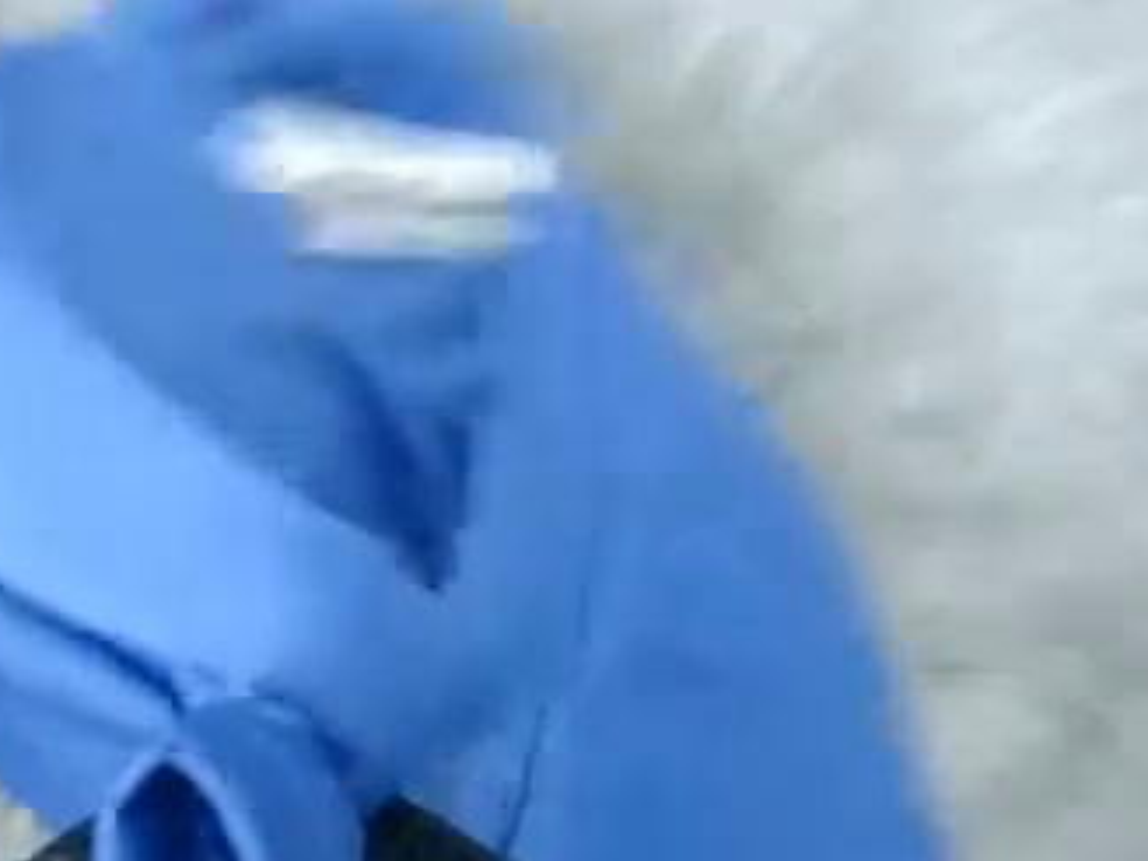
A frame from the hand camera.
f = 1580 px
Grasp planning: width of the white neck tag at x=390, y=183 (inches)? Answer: 0.5 in
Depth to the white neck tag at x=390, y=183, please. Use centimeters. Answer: 16.1 cm
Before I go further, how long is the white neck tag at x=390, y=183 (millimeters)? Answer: 30 mm
